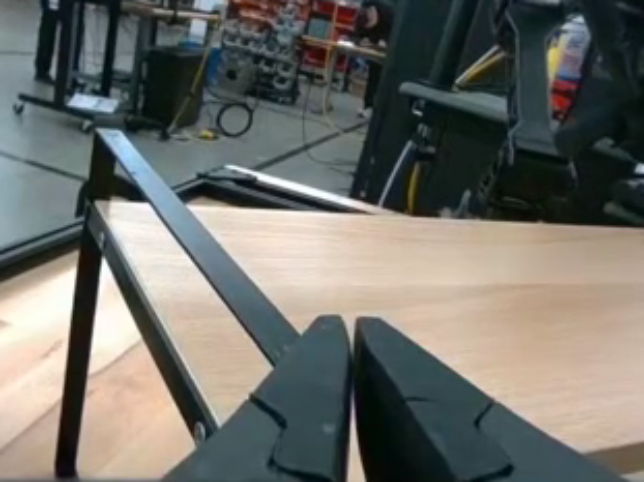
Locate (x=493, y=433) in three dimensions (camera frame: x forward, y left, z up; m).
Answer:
(0.069, -0.017, -0.019)

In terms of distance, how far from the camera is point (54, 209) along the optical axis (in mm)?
2343

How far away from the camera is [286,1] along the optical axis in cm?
381.1

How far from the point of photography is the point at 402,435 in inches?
3.07

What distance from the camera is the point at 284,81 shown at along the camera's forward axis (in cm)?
400.4

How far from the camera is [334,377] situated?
0.269ft

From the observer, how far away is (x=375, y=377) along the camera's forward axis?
90mm

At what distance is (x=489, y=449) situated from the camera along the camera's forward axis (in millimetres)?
65

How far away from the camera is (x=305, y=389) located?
0.255 ft

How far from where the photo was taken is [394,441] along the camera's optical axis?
0.270 feet
